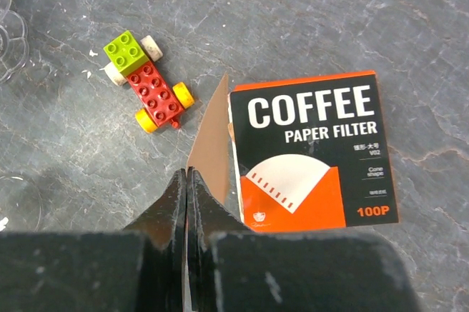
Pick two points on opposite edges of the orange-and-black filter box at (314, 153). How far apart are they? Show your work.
Physical size: about 12.9 cm
Edges: (235, 162), (386, 146)
Size in pixels = sqrt((386 - 235)^2 + (162 - 146)^2) = 152 px
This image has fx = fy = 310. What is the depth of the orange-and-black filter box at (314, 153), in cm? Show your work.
Depth = focal length * physical size / size in pixels = 310 * 12.9 / 152 = 26.3 cm
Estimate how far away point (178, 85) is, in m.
0.32
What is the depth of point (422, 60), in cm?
31.5
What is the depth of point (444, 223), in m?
0.31
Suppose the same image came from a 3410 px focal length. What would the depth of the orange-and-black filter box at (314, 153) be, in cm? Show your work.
Depth = focal length * physical size / size in pixels = 3410 * 12.9 / 152 = 289.4 cm
